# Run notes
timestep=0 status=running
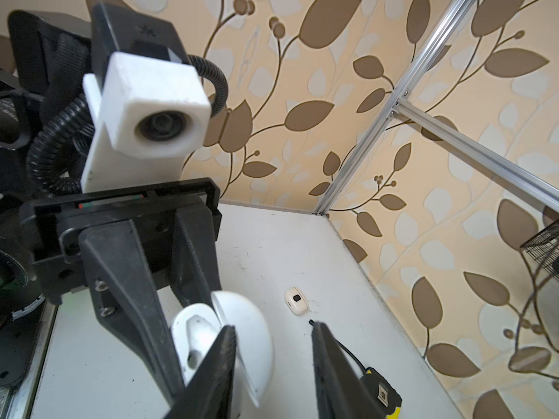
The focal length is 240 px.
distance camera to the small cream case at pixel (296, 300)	501 mm
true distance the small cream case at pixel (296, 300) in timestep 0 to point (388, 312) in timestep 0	309 mm
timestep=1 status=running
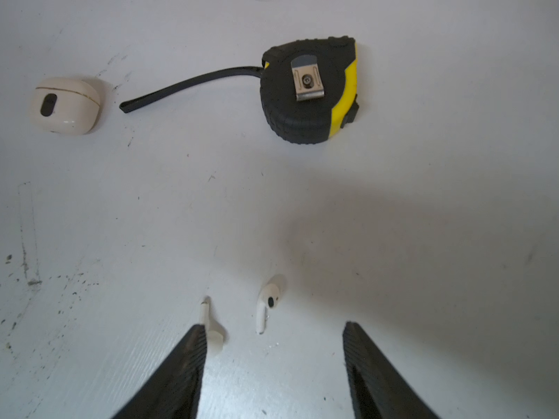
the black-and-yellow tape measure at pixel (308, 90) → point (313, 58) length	28 mm
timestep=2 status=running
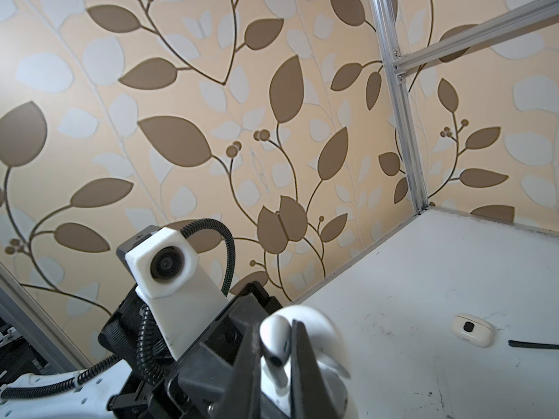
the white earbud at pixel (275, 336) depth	87 mm
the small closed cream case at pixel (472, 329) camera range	402 mm
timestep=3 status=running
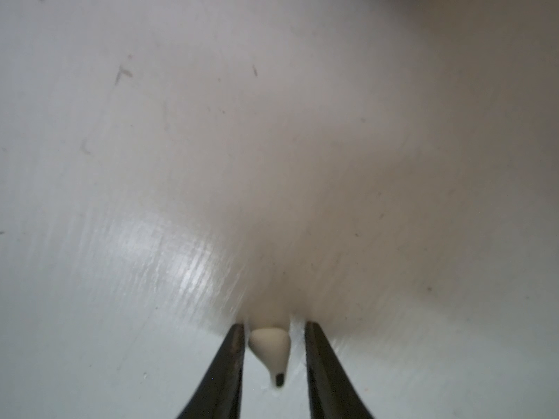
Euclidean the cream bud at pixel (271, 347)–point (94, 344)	72 mm
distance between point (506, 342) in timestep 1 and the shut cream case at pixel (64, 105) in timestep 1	359 mm
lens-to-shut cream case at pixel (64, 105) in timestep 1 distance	187 mm
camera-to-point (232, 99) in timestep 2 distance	540 mm
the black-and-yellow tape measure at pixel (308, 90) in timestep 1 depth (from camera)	158 mm
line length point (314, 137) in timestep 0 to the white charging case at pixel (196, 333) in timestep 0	682 mm
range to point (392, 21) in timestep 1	207 mm
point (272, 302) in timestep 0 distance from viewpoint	495 mm
